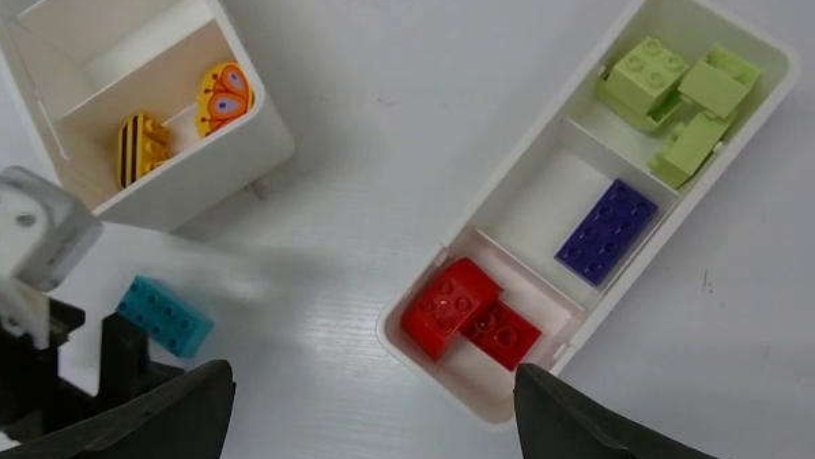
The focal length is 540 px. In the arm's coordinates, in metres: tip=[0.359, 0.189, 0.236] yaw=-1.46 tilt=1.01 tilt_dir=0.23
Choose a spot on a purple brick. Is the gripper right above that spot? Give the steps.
Purple brick: pixel (607, 232)
Spot straight below the gripper: (441, 375)
Gap right in the image ≈ 0.104 m
Gap up in the image ≈ 0.090 m
Image right, in the arm's axes = (cos(yaw), sin(yaw)) = (cos(-1.46), sin(-1.46)) = (0.111, -0.994)
Image up, in the arm's axes = (-sin(yaw), cos(yaw)) = (0.994, 0.111)
Move = gap right × image right + gap up × image up = 0.104 × (0.111, -0.994) + 0.090 × (0.994, 0.111) = (0.101, -0.093) m
Goal = tip + move = (0.359, 0.189) + (0.101, -0.093) = (0.460, 0.096) m
Length of the move = √(0.101² + (-0.093)²) = 0.137 m
Lined up (within 0.02 m)? 0.137 ≥ 0.02, so no
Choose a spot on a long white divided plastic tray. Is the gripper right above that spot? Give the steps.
Long white divided plastic tray: pixel (580, 147)
Spot straight below the gripper: (441, 375)
Gap right in the image ≈ 0.089 m
Gap up in the image ≈ 0.145 m
Image right, in the arm's axes = (cos(yaw), sin(yaw)) = (cos(-1.46), sin(-1.46)) = (0.111, -0.994)
Image up, in the arm's axes = (-sin(yaw), cos(yaw)) = (0.994, 0.111)
Move = gap right × image right + gap up × image up = 0.089 × (0.111, -0.994) + 0.145 × (0.994, 0.111) = (0.154, -0.072) m
Goal = tip + move = (0.359, 0.189) + (0.154, -0.072) = (0.513, 0.117) m
Length of the move = √(0.154² + (-0.072)²) = 0.170 m
Lined up (within 0.02 m)? 0.170 ≥ 0.02, so no
